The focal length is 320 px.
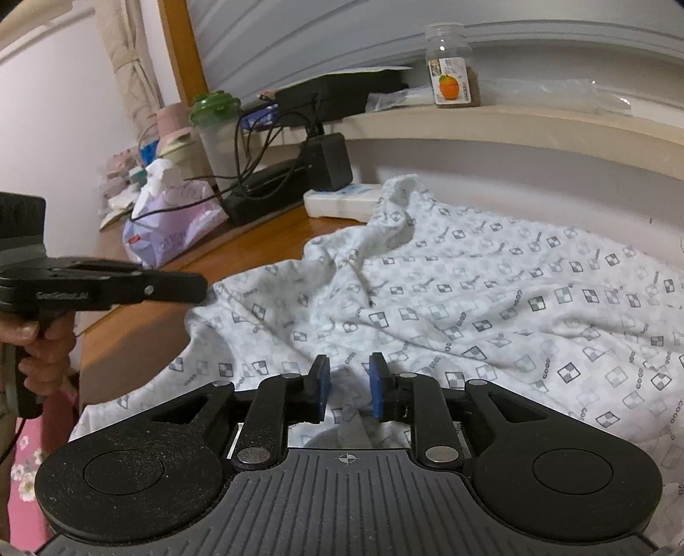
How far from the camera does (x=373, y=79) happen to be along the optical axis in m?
0.338

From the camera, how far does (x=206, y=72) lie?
0.766 metres

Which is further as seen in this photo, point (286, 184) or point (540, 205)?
point (286, 184)

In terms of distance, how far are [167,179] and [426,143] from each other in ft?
1.105

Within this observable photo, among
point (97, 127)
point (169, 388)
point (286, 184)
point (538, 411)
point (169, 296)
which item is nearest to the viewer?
point (538, 411)

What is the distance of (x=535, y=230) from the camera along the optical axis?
0.767 ft

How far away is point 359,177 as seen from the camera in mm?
426

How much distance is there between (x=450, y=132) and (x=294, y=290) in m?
0.192

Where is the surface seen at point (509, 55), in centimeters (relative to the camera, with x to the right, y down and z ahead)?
(17.1, -24.9, 24.4)

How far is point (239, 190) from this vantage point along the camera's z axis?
1.400 ft

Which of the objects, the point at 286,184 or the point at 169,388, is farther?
the point at 286,184

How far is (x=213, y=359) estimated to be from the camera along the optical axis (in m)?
0.156

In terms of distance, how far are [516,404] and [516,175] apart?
0.862ft

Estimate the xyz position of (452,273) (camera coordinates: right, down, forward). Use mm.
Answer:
(77, -10, 233)

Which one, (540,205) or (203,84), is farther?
(203,84)

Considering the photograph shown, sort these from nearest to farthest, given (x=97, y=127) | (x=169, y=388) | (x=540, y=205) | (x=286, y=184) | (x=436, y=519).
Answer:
(x=436, y=519) < (x=169, y=388) < (x=540, y=205) < (x=286, y=184) < (x=97, y=127)

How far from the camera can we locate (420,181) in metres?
0.311

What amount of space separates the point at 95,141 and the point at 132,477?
6.153 feet

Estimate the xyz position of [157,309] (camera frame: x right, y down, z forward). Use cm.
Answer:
(-20.5, 2.4, 29.5)

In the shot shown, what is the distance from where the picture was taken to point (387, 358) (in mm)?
166

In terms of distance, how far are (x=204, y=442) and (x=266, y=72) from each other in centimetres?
73.1

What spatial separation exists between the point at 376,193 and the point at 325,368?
25.6 centimetres

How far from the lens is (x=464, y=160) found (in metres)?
0.300
